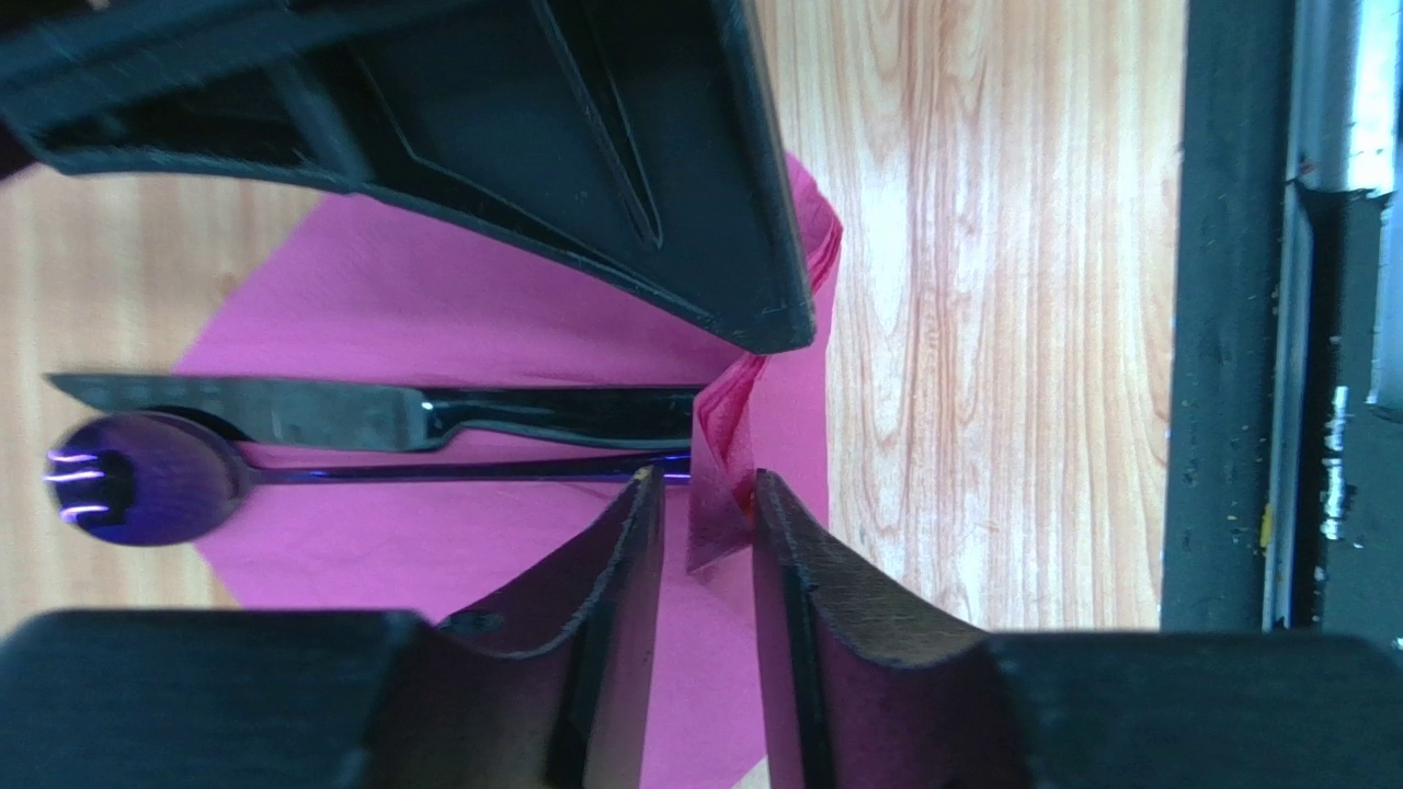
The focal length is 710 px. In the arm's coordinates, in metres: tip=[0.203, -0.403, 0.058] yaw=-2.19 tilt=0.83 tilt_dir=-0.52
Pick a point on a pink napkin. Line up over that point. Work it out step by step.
Pink napkin: pixel (391, 299)
Going straight down, the gripper lands at: (713, 483)
Error right in the image ~ -0.094 m
Error up in the image ~ 0.044 m
Image right, in the arm's axes = (cos(yaw), sin(yaw)) = (cos(-2.19), sin(-2.19)) = (-0.580, -0.814)
Image up, in the arm's axes = (-sin(yaw), cos(yaw)) = (0.814, -0.580)
Move = error right * image right + error up * image up = -0.094 * (-0.580, -0.814) + 0.044 * (0.814, -0.580) = (0.090, 0.051) m
New position = tip + move = (0.203, -0.403) + (0.090, 0.051) = (0.293, -0.352) m
Distance to move = sqrt(0.090**2 + 0.051**2) = 0.103 m
Lined up already (within 0.02 m)? 0.103 >= 0.02, so no
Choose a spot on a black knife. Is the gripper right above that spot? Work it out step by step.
Black knife: pixel (294, 412)
Going straight down, the gripper lands at: (713, 483)
Error right in the image ~ -0.123 m
Error up in the image ~ 0.012 m
Image right, in the arm's axes = (cos(yaw), sin(yaw)) = (cos(-2.19), sin(-2.19)) = (-0.580, -0.814)
Image up, in the arm's axes = (-sin(yaw), cos(yaw)) = (0.814, -0.580)
Move = error right * image right + error up * image up = -0.123 * (-0.580, -0.814) + 0.012 * (0.814, -0.580) = (0.081, 0.093) m
New position = tip + move = (0.203, -0.403) + (0.081, 0.093) = (0.284, -0.310) m
Distance to move = sqrt(0.081**2 + 0.093**2) = 0.123 m
Lined up (within 0.02 m)? 0.123 >= 0.02, so no
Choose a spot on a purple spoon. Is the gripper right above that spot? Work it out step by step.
Purple spoon: pixel (154, 480)
Going straight down, the gripper lands at: (713, 483)
Error right in the image ~ -0.151 m
Error up in the image ~ -0.006 m
Image right, in the arm's axes = (cos(yaw), sin(yaw)) = (cos(-2.19), sin(-2.19)) = (-0.580, -0.814)
Image up, in the arm's axes = (-sin(yaw), cos(yaw)) = (0.814, -0.580)
Move = error right * image right + error up * image up = -0.151 * (-0.580, -0.814) + (-0.006) * (0.814, -0.580) = (0.083, 0.126) m
New position = tip + move = (0.203, -0.403) + (0.083, 0.126) = (0.286, -0.277) m
Distance to move = sqrt(0.083**2 + 0.126**2) = 0.151 m
Lined up (within 0.02 m)? 0.151 >= 0.02, so no
